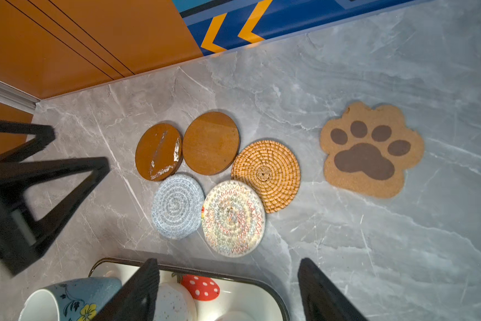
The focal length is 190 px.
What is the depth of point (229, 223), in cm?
28.8
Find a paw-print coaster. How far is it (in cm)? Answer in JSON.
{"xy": [371, 147], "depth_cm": 25.1}
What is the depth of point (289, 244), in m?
0.262
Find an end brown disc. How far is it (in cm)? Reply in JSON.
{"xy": [158, 150], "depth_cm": 36.3}
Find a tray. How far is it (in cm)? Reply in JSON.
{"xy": [245, 295], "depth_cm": 25.9}
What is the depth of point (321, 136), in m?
0.276
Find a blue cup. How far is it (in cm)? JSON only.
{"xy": [62, 306], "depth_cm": 23.6}
